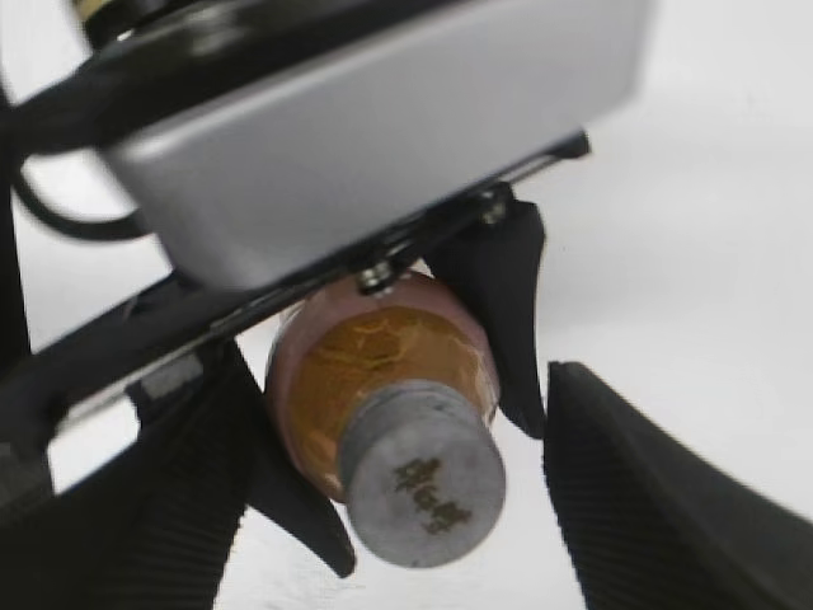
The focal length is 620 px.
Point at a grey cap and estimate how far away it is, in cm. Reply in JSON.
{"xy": [422, 470], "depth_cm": 10.0}
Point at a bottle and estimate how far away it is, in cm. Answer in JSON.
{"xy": [382, 386], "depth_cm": 11.5}
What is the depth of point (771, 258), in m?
0.351
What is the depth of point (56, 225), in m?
0.293
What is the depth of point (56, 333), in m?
0.300
